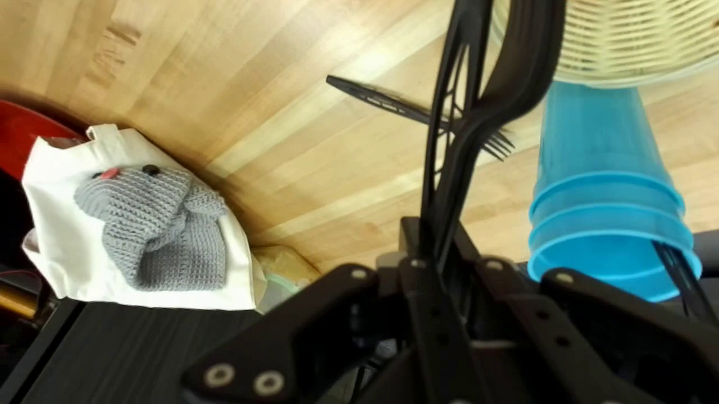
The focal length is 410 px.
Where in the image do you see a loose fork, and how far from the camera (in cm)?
(388, 102), 35.1 cm

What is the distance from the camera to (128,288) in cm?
54.3

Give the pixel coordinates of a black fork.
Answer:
(505, 92)

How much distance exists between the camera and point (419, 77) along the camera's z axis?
1.084ft

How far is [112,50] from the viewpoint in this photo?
0.393m

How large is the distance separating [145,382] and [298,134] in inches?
26.99

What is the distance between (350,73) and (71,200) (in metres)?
0.386

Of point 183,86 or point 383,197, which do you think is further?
point 383,197

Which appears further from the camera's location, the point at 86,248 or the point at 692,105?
the point at 86,248

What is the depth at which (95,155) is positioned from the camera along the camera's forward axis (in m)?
0.465

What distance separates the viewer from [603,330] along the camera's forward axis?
0.356 ft

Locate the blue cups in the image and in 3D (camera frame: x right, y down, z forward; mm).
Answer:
[595, 134], at (130, -38, 229)

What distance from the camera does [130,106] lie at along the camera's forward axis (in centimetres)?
45.6

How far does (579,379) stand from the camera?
0.074 m

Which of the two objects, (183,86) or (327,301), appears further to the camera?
(183,86)

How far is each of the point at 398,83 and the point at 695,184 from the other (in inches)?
10.40

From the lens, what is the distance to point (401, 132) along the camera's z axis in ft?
1.262

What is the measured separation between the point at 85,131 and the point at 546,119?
21.05 inches

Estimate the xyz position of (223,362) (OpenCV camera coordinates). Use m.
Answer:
(-0.028, 0.033, 0.084)

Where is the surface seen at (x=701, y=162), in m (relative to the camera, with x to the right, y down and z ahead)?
(0.272, -0.032, 0.329)
